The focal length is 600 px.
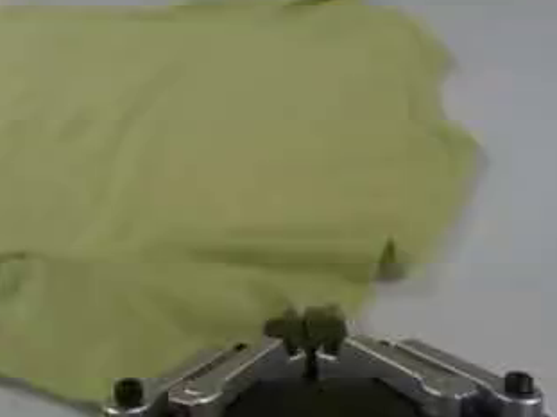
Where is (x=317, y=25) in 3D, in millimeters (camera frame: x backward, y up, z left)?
(-535, 165, -36)

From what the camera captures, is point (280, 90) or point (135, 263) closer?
point (135, 263)

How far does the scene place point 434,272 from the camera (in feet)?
0.931

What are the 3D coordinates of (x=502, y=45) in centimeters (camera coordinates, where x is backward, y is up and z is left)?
(-49.1, 13.7, -18.8)

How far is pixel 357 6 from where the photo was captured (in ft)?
1.876

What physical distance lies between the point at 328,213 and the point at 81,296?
0.432ft

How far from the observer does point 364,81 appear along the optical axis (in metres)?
0.444

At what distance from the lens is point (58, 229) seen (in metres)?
0.323

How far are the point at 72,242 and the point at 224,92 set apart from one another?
0.581 ft

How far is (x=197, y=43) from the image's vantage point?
0.519 meters

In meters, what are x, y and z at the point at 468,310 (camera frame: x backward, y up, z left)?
(-0.264, -0.046, -0.085)

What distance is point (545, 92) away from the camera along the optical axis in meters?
0.424

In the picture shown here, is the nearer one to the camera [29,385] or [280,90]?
[29,385]

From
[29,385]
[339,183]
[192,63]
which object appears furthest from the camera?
[192,63]

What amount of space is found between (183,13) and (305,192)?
1.042ft

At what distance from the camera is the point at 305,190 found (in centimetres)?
33.8

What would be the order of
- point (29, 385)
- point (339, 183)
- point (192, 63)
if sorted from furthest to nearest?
1. point (192, 63)
2. point (339, 183)
3. point (29, 385)

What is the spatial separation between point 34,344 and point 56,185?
0.124 metres

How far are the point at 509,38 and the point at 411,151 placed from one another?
0.213 meters

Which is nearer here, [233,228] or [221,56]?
[233,228]

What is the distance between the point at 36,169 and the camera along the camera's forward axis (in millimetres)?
372

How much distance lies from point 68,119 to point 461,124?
0.272 meters

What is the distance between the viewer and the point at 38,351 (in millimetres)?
255
